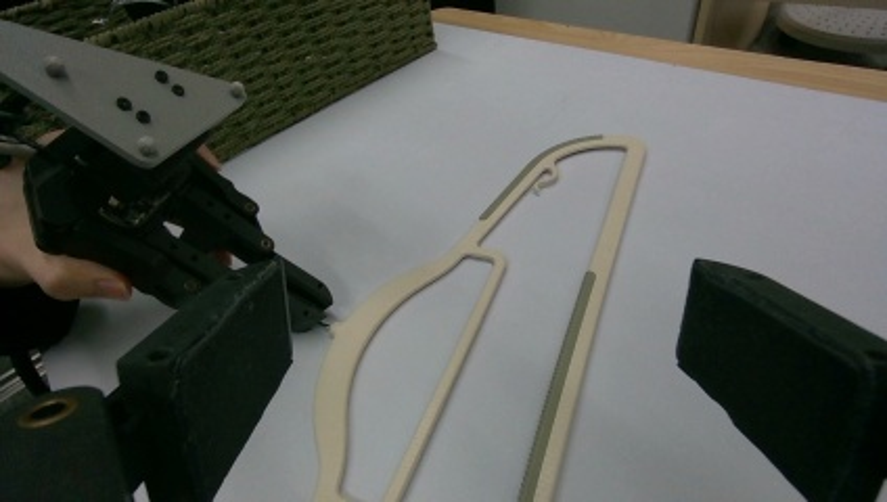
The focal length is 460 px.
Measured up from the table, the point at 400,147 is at 0.0 cm.
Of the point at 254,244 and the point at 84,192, the point at 84,192 is higher.
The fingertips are 10.7 cm off the table.
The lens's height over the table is 19.0 cm.
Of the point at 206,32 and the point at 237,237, the point at 206,32 is higher.
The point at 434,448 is 0.0 cm above the table.
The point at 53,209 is 10.6 cm above the table.
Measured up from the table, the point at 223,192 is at 6.8 cm.
